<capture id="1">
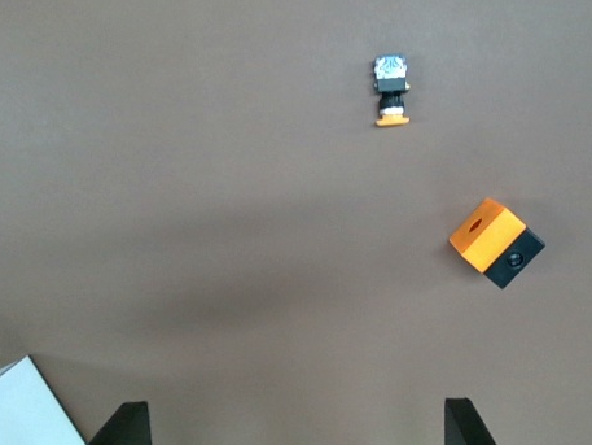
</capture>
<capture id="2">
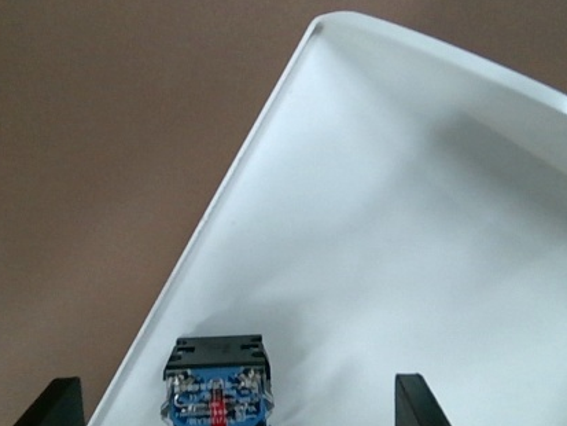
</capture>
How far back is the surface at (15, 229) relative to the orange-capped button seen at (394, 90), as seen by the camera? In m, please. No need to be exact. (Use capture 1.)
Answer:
0.11
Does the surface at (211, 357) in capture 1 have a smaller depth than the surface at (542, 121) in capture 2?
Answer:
No.
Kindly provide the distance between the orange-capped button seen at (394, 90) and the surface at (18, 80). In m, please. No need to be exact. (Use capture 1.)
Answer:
0.45
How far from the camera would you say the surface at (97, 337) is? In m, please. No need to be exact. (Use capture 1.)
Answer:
0.70
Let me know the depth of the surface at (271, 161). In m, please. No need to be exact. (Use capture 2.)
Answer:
0.20
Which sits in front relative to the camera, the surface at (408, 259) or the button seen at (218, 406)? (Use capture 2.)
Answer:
button seen at (218, 406)
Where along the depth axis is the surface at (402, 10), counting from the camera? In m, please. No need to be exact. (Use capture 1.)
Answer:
0.57
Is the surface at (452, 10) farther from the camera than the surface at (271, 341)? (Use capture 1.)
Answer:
No.
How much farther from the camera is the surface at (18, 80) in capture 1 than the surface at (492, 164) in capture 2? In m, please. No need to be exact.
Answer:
0.43
